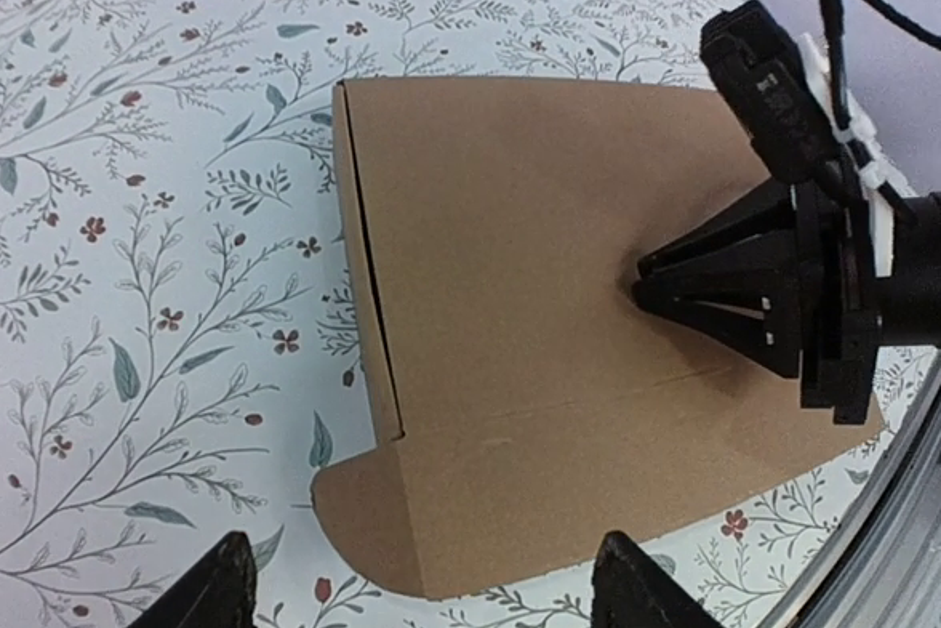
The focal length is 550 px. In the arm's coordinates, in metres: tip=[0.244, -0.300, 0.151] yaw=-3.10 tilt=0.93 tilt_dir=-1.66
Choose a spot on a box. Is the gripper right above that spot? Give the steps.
Box: pixel (548, 415)
Going straight down, the gripper lands at: (381, 558)
Gap right in the picture ≈ 0.060 m
Gap up in the picture ≈ 0.053 m
Picture right, in the arm's axes = (cos(yaw), sin(yaw)) = (cos(-3.10), sin(-3.10)) = (-0.999, -0.042)
Picture up, in the arm's axes = (-sin(yaw), cos(yaw)) = (0.042, -0.999)
Move = gap right · picture right + gap up · picture up = 0.060 · (-0.999, -0.042) + 0.053 · (0.042, -0.999) = (-0.058, -0.055) m
New position = tip + move = (0.244, -0.300) + (-0.058, -0.055) = (0.186, -0.355) m
Distance to move = √((-0.058)² + (-0.055)²) = 0.080 m
Lined up (within 0.02 m)? 0.080 ≥ 0.02, so no
